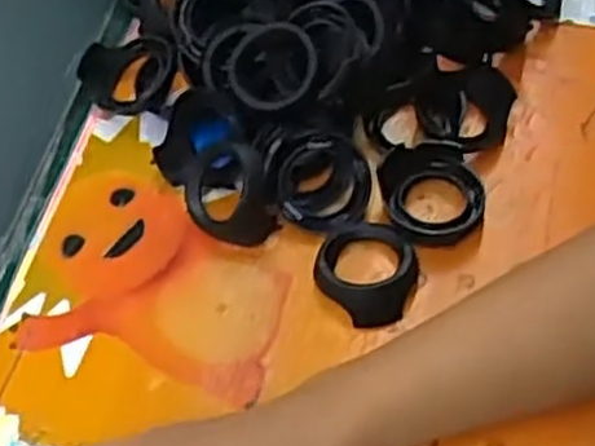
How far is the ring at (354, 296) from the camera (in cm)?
53.2
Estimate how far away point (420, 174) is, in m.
0.54
